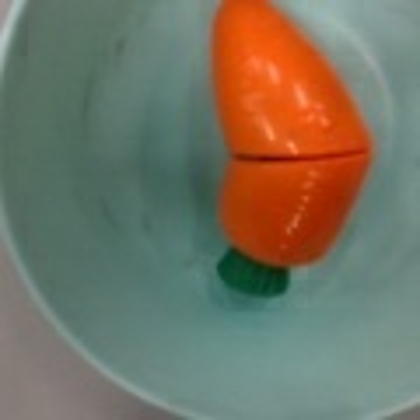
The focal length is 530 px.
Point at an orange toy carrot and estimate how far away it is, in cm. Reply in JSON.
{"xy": [299, 145], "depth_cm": 12.4}
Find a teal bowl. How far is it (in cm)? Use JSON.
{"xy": [113, 155], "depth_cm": 14.5}
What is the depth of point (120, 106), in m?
0.142
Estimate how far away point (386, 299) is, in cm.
15.4
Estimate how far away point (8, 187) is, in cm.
11.0
